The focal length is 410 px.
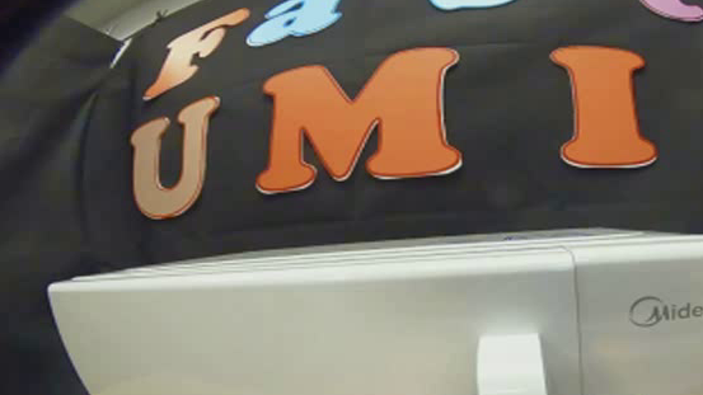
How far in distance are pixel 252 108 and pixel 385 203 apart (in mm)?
373

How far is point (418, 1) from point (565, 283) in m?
0.775

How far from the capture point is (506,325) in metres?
0.110

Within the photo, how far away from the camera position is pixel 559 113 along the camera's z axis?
21.88 inches

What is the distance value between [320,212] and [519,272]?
0.648 metres

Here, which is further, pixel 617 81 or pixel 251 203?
pixel 251 203

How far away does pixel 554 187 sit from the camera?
53.3 cm

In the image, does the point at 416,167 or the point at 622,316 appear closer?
the point at 622,316

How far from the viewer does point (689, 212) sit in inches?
15.95

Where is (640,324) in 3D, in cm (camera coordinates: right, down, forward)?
(8.5, 4.3, 9.3)

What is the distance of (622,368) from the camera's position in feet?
0.313

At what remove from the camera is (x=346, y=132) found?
2.428 feet

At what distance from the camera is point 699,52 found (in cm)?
44.2

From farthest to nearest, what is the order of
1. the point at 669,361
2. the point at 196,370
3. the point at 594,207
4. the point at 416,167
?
the point at 416,167 > the point at 594,207 > the point at 196,370 > the point at 669,361

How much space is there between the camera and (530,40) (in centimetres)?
62.2

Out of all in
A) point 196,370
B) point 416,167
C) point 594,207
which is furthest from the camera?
point 416,167

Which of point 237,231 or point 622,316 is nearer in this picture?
point 622,316

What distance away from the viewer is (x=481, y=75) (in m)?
0.653

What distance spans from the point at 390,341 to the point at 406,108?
0.627m

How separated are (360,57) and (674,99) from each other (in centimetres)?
55.2

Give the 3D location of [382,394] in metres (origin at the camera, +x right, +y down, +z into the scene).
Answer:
(0.006, 0.076, 0.127)

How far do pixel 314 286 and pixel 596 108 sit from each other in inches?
22.42

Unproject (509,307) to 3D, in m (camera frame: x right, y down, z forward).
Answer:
(0.046, 0.038, 0.110)
